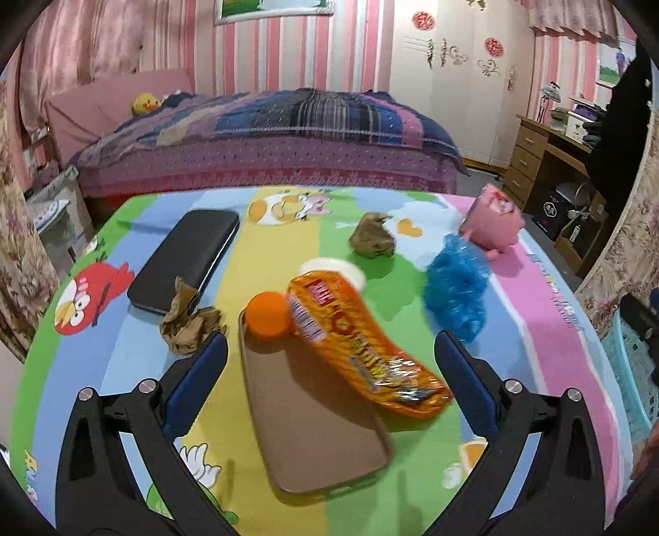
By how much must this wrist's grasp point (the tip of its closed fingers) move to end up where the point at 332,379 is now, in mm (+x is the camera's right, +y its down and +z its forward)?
(2, 47, 35)

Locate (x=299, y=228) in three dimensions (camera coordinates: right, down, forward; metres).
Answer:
(-0.035, -0.040, 0.297)

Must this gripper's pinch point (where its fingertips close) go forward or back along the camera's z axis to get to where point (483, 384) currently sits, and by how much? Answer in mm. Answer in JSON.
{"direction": "back", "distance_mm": 64}

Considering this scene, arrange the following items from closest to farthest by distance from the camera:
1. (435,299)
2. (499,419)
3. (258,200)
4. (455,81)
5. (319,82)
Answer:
1. (499,419)
2. (435,299)
3. (258,200)
4. (455,81)
5. (319,82)

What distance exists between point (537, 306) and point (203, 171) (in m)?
1.174

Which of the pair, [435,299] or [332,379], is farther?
[435,299]

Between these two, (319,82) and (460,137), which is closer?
(460,137)

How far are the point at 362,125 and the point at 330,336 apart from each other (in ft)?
3.043

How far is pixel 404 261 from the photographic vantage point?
0.265 meters

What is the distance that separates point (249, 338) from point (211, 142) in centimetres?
99.3

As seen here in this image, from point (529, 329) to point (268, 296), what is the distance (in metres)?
0.256

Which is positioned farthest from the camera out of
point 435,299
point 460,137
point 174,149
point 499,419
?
point 460,137

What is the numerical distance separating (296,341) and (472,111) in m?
2.669

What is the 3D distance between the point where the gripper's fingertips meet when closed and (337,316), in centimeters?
5.7

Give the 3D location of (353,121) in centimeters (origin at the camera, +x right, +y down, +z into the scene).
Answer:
(9.5, -55.1, 88.3)

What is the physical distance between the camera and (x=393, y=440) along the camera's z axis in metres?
0.132

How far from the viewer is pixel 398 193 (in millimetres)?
370

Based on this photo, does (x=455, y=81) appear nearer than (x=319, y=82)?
Yes

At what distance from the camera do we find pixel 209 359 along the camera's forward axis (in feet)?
0.297

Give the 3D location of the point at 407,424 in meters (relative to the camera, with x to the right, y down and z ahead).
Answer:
(0.052, 0.108, 0.140)

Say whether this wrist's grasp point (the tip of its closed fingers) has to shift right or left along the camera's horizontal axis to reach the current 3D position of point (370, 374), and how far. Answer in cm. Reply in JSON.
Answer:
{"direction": "right", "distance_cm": 2.9}

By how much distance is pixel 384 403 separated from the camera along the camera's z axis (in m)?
0.143

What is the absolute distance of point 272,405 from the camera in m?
0.148

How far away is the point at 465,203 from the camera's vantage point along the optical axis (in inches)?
14.91

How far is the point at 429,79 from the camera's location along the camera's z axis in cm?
172.7

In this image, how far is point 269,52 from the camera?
202.5cm

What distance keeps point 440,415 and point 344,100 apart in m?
1.378
